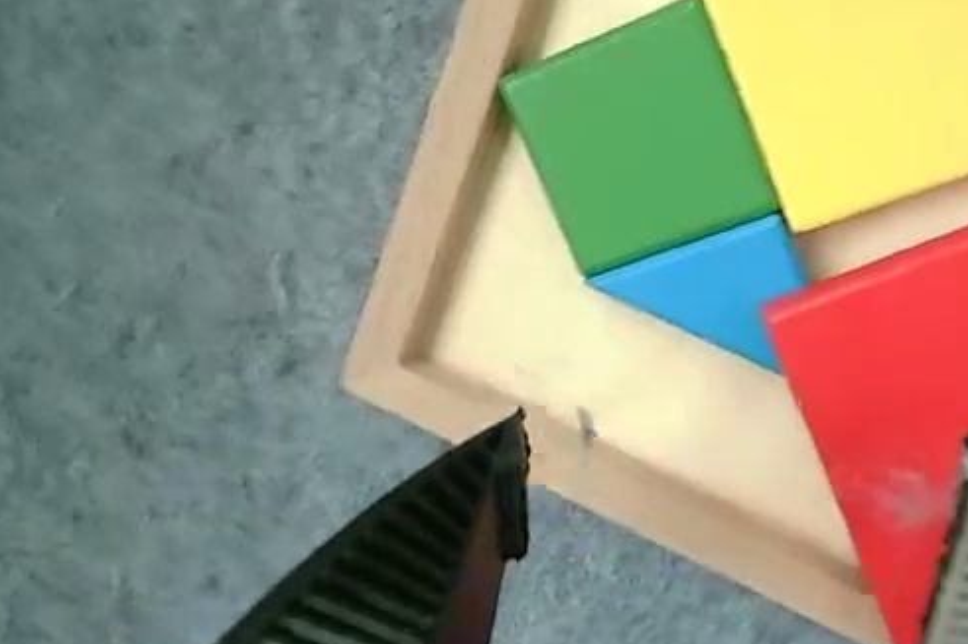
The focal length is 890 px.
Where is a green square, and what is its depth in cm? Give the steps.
Pixel: (631, 123)
Opposite edges: (598, 38), (677, 242)
Size in the image = sqrt((677 - 598)**2 + (242 - 38)**2) = 219 px
Actual size ~ 3.4 cm
Distance from the camera = focal length * actual size / size in the image = 890 * 3.4 / 219 = 13.8 cm
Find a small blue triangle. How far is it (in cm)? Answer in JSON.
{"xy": [706, 286], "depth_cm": 14.6}
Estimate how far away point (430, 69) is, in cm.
15.6
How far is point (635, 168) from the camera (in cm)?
14.2
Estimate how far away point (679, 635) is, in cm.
17.6
